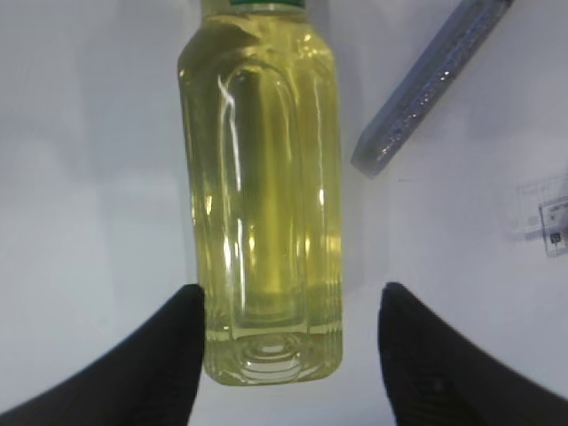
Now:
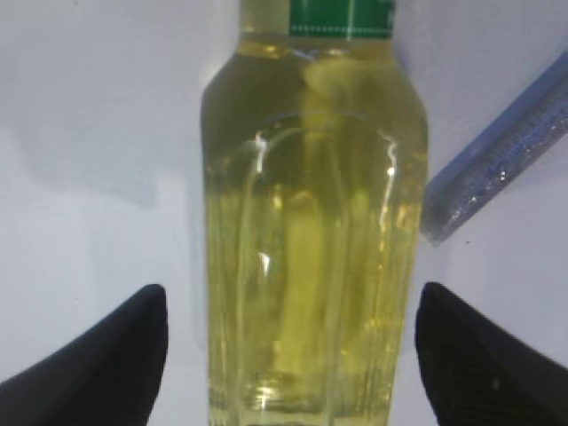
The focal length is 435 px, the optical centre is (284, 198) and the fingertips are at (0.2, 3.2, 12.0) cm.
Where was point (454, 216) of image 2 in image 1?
[383, 153]
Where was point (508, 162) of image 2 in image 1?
[414, 107]
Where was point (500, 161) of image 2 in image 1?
[408, 106]
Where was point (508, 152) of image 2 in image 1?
[413, 99]
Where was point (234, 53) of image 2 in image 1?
[199, 28]
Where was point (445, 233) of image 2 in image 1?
[377, 168]
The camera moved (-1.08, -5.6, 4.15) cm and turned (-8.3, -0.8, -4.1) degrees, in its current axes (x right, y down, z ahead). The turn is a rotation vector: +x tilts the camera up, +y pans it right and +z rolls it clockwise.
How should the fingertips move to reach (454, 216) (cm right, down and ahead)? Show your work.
Same point in image 1: (383, 153)
Lens distortion: small
Without the rotation = (383, 153) rotated by (8.3, 0.8, 4.1) degrees = (397, 95)
Shift in y = 95 - 216 = -121 px
Pixels from centre = 95 - 198 = -103 px
Depth = (focal length · move down - pixels from centre · move ahead) / shift = (435 · (-5.6) - (-103) · 4.15) / (-121) = (-2436 - (-427.45)) / (-121) = -2008.55 / (-121) = 16.6 cm
Right of the camera = (x - centre x) · depth / focal length = (454 - 284) · 16.6 / 435 = 6.5 cm
Down from the camera = (y - centre y) · depth / focal length = (216 - 198) · 16.6 / 435 = 0.7 cm
Offset = (right, down, depth) - fingertips = (6.5, 0.7, 16.6) - (0.2, 3.2, 12.0) = (6.3, -2.5, 4.6) cm
If I closed now, would that point be between the fingertips? no
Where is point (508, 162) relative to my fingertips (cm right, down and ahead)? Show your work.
Same point in image 1: (414, 107)
Lens distortion: small
Without the rotation = (414, 107) rotated by (8.3, 0.8, 4.1) degrees = (435, 49)
Shift in y = 49 - 162 = -113 px
Pixels from centre = 49 - 198 = -149 px
Depth = (focal length · move down - pixels from centre · move ahead) / shift = (435 · (-5.6) - (-149) · 4.15) / (-113) = (-2436 - (-618.35)) / (-113) = -1817.65 / (-113) = 16.1 cm
Right of the camera = (x - centre x) · depth / focal length = (508 - 284) · 16.1 / 435 = 8.3 cm
Down from the camera = (y - centre y) · depth / focal length = (162 - 198) · 16.1 / 435 = -1.3 cm
Offset = (right, down, depth) - fingertips = (8.3, -1.3, 16.1) - (0.2, 3.2, 12.0) = (8.1, -4.5, 4.1) cm
If I closed now, would that point be between the fingertips? no
